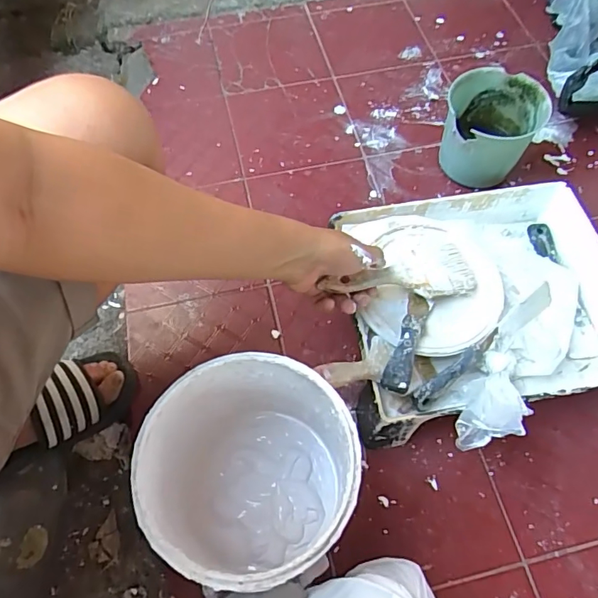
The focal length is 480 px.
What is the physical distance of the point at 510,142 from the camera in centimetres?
67.5

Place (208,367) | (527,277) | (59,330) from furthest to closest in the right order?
1. (527,277)
2. (208,367)
3. (59,330)

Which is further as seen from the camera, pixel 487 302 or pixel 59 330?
pixel 487 302

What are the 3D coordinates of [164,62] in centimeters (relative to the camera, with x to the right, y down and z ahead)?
(-26.4, -46.7, 95.8)

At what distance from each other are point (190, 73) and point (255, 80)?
13.5cm

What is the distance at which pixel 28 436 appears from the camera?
1.834 ft

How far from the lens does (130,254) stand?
0.346m

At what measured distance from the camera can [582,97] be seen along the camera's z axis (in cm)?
85.1

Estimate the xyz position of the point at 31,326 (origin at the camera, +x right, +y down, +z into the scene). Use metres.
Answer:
(-0.203, 0.021, 0.369)

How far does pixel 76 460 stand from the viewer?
61.3 cm

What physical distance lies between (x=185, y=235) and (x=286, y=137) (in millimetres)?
525

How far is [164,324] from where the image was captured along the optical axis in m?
0.666

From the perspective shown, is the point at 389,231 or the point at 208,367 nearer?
the point at 208,367

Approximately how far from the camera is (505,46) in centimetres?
96.2

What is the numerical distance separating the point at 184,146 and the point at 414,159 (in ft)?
1.292

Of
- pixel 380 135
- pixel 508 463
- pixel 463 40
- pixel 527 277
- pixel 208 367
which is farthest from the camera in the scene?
pixel 463 40

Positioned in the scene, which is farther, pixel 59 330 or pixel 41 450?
pixel 41 450

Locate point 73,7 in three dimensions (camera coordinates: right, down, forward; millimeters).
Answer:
(-496, -643, 1072)

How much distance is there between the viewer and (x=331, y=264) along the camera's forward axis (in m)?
0.480

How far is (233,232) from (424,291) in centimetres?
26.8

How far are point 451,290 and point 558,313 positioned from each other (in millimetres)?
153

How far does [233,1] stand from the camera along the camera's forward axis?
103.7cm

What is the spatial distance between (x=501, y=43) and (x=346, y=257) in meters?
0.760
